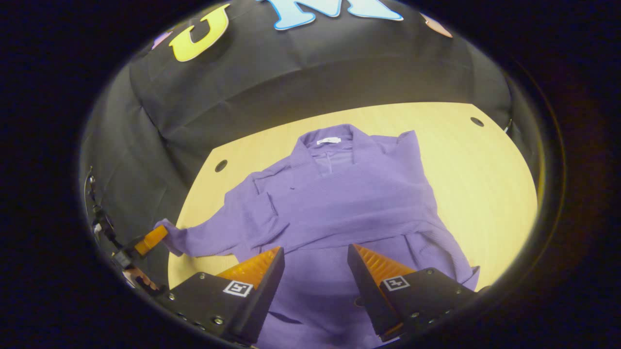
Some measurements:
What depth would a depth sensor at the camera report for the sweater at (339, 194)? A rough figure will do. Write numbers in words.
Two hundred forty-eight millimetres

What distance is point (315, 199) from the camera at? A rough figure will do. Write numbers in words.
Two hundred fifty-nine millimetres

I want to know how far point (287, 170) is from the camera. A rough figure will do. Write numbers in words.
Three hundred thirty-seven millimetres

